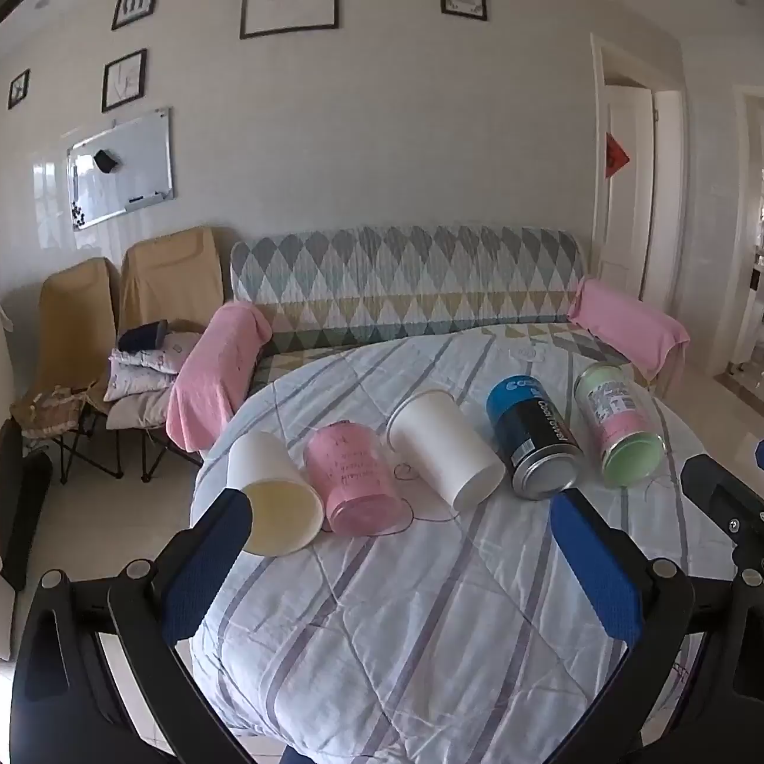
Question: To pan the camera from the white paper cup at (274,491) toward the doorway, which way should it not turn, left or right?
Answer: Left.

Question: Reading across the image the way English is read, which one comes earlier, the doorway or the pink cup at (357,479)?
Answer: The pink cup.

Question: Rejecting the object shown higher in the frame, which of the doorway or the white paper cup at (274,491) would be chosen?
Answer: The white paper cup.

Question: Is the claim 'the doorway is nearer the camera than the pink cup at (357,479)' false?
Answer: Yes.

Question: Pulling a blind down over this picture from the top, which disappears first: the doorway or the pink cup at (357,479)?
Answer: The doorway.

